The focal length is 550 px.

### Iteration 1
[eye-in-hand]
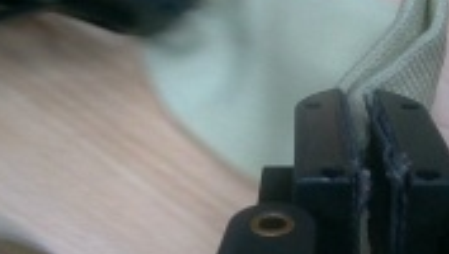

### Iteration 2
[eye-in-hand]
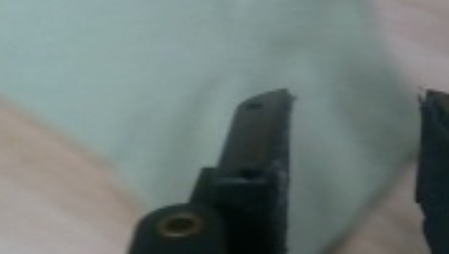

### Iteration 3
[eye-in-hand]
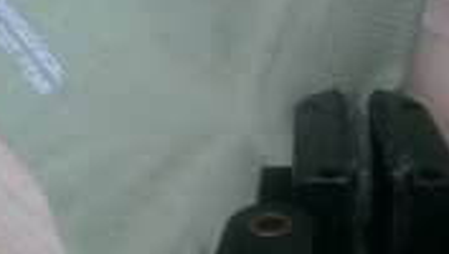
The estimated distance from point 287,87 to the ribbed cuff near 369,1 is 0.8 in.
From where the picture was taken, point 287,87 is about 3.8 in away.
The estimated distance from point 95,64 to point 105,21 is 0.4 in.
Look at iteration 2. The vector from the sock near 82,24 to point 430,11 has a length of 4.0 in.
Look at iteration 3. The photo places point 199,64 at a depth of 4.8 in.
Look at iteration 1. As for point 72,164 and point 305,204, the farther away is point 72,164.
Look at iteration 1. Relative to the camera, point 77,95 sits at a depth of 8.0 in.
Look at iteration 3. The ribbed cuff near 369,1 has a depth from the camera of 3.6 in.
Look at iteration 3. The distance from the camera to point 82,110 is 4.8 in.
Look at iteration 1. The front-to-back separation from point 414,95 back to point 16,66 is 3.3 in.
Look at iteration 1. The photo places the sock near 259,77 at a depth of 7.5 in.
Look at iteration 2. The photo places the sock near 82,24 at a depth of 6.7 in.
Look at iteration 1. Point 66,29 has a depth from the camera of 8.4 in.
